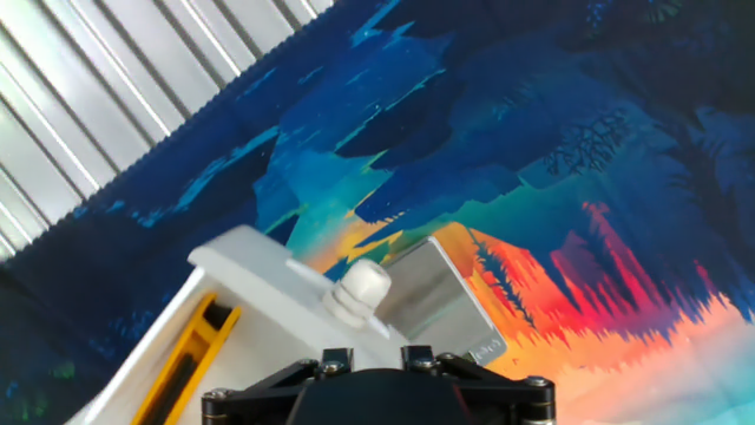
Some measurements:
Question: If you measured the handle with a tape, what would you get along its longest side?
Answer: 0.036 m

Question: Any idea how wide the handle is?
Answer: 0.023 m

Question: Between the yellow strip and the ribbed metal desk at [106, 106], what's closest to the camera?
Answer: the yellow strip

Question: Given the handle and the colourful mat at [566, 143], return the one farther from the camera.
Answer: the colourful mat

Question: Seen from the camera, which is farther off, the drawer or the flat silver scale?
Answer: the flat silver scale

